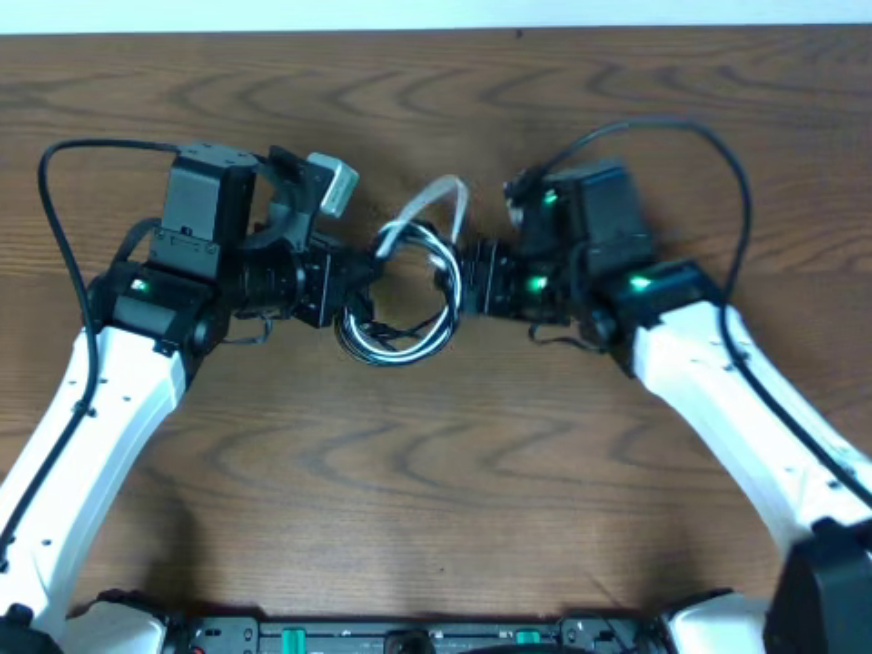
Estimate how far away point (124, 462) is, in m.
0.49
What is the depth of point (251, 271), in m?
0.61
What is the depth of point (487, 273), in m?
0.74
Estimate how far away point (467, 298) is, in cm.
74.3
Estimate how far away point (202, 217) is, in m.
0.55
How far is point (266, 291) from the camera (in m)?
0.62
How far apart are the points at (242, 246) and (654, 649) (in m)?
0.48
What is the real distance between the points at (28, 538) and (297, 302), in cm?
29.0
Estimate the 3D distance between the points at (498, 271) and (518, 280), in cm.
1.9
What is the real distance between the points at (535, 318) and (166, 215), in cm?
35.5
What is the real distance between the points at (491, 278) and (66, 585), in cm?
43.0
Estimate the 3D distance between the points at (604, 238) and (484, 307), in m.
0.14
